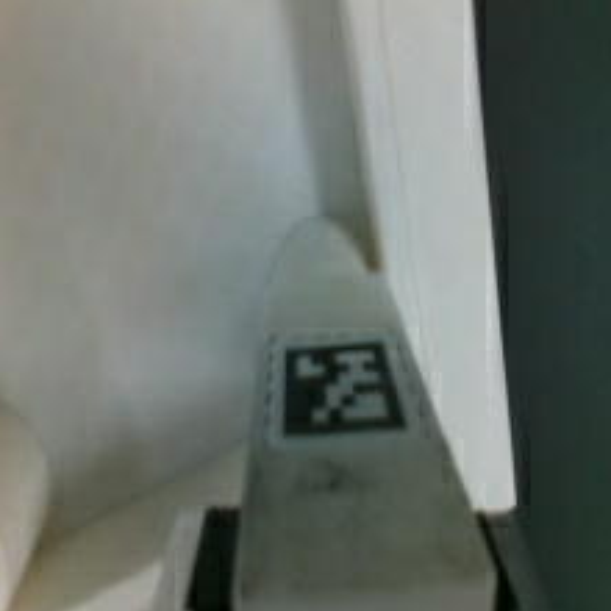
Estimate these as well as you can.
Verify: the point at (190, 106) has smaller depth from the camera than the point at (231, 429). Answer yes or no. yes
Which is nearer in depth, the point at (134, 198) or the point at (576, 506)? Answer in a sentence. When the point at (134, 198) and the point at (576, 506) are compared by distance to the camera, the closer is the point at (134, 198).
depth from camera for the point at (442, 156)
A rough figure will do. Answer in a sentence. The photo places the point at (442, 156) at a depth of 108 mm.
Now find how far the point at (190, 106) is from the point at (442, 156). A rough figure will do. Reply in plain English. Straight-line distance, the point at (442, 156) to the point at (190, 106): 72 mm.
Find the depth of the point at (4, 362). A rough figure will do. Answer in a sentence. In camera coordinates, the point at (4, 362) has a depth of 144 mm.
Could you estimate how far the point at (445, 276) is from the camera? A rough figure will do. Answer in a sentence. The photo places the point at (445, 276) at a depth of 115 mm.
